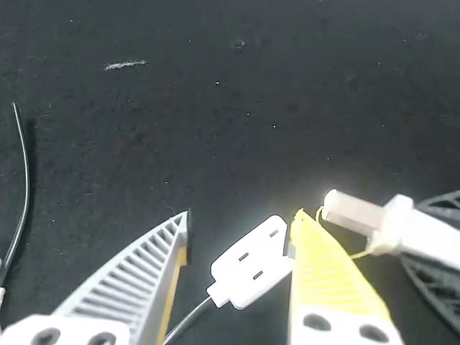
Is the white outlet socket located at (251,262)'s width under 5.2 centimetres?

yes

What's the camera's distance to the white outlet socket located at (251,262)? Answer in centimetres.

17.3 centimetres

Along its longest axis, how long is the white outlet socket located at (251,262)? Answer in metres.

0.049 metres

